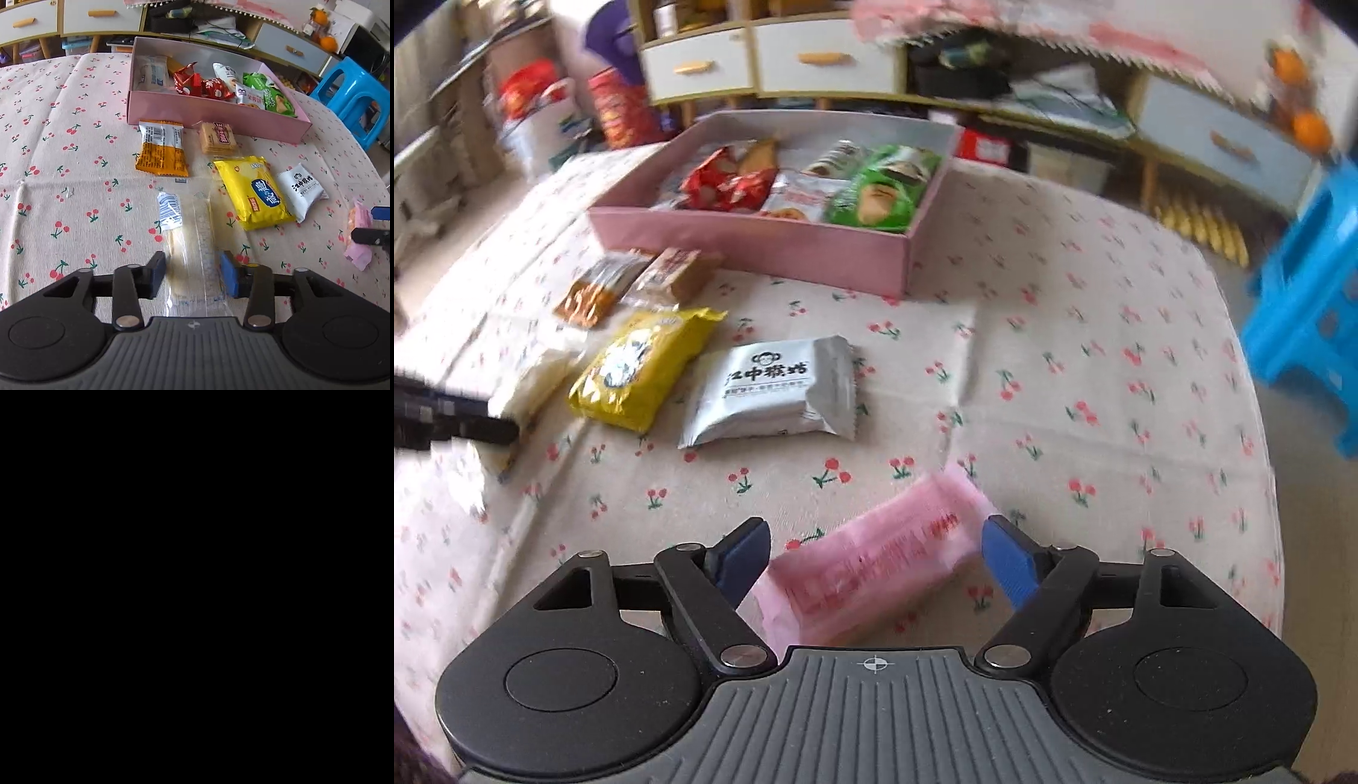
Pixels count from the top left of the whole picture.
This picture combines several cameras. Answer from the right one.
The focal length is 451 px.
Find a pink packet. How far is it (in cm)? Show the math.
Location: (877, 562)
Edge pixels: (850, 519), (900, 611)
Size in pixels = √((900 - 850)² + (611 - 519)²) = 105 px
True size ≈ 3.3 cm
Distance from the camera = focal length × true size / size in pixels = 451 × 3.3 / 105 = 14.2 cm
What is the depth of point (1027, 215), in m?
0.321
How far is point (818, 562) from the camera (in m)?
0.133
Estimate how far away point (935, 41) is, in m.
0.711
